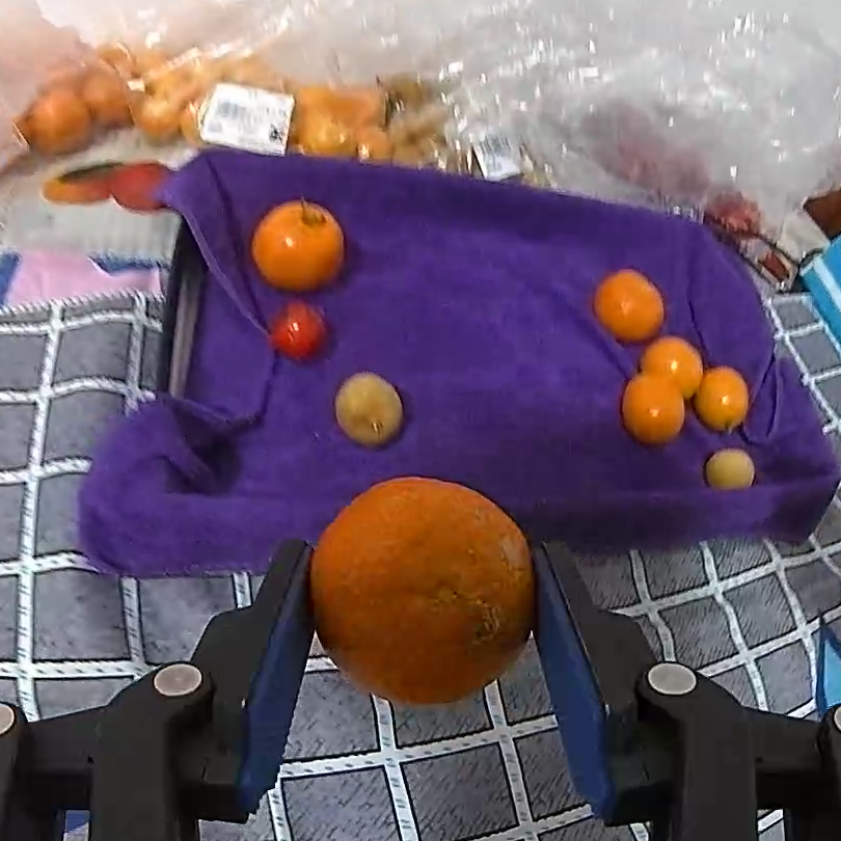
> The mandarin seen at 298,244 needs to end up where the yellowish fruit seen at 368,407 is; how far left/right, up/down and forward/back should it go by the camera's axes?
0.035 m to the right, 0.073 m down, 0.031 m back.
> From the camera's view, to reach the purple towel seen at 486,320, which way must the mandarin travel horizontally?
Right.
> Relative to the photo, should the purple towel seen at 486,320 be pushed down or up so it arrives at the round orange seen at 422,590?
Down.
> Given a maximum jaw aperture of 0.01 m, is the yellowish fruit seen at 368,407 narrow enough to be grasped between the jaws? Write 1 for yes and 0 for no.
0
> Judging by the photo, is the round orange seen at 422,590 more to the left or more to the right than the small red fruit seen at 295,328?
Right.
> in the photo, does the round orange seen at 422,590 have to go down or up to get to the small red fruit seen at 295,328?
Up.
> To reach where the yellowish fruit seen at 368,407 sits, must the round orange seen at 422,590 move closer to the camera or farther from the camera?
Farther.
